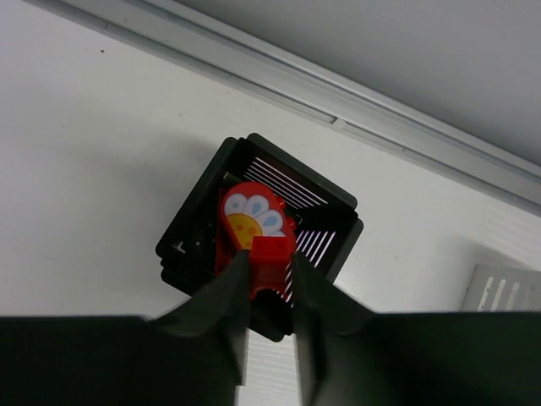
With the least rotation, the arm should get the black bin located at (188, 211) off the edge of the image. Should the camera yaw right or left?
right
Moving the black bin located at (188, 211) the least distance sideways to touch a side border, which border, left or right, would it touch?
left
